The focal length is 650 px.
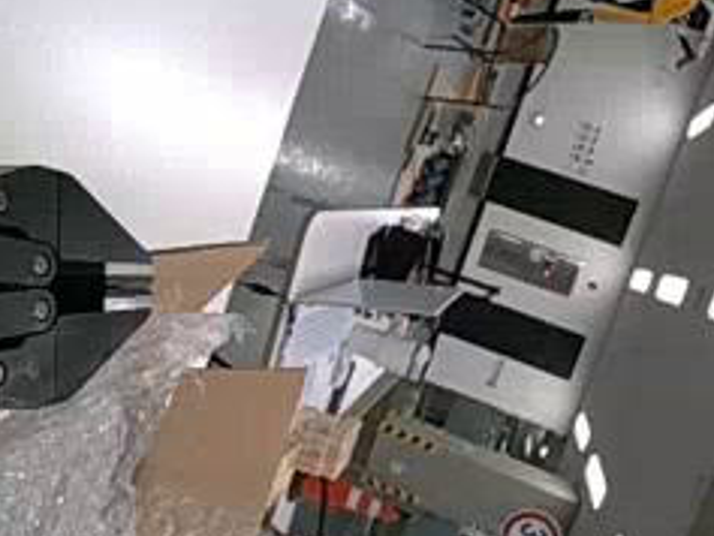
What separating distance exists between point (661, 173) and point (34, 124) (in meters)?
10.784

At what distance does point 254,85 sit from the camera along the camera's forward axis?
49.8 cm

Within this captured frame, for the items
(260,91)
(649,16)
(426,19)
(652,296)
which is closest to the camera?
(260,91)

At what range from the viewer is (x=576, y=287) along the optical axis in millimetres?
10368

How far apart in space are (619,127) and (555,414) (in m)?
4.736

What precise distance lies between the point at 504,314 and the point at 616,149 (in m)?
3.204

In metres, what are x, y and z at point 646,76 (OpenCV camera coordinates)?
(4.509, -2.985, 9.845)

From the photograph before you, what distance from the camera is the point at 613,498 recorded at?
632.8 centimetres

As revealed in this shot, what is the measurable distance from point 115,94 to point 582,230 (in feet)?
34.990

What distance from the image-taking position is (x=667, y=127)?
9774 millimetres

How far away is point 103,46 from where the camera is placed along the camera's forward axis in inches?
14.02

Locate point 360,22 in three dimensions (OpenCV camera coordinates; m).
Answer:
(0.022, -1.108, 2.977)

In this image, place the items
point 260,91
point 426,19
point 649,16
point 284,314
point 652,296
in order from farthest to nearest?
point 652,296, point 649,16, point 426,19, point 284,314, point 260,91

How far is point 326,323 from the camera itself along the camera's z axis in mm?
1304

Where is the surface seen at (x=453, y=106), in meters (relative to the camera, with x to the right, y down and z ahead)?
(0.782, -1.289, 5.208)

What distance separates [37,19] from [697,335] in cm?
635.6

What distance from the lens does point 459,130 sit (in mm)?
5619

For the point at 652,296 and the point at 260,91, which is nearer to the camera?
the point at 260,91

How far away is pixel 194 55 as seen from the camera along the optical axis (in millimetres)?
425

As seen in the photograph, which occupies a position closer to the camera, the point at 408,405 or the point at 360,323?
the point at 360,323

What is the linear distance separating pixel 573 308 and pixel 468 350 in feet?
6.207

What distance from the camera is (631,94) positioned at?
9927 millimetres

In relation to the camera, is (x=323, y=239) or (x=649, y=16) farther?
(x=649, y=16)
